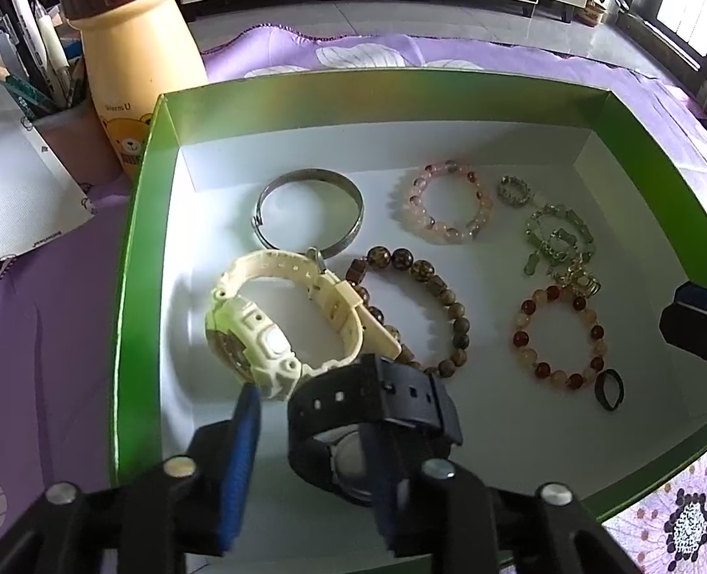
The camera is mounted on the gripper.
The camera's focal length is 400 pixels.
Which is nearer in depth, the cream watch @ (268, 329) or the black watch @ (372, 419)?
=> The black watch.
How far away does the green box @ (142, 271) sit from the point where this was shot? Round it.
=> ~12 centimetres.
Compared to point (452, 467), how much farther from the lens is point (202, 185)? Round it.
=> ~13 centimetres.
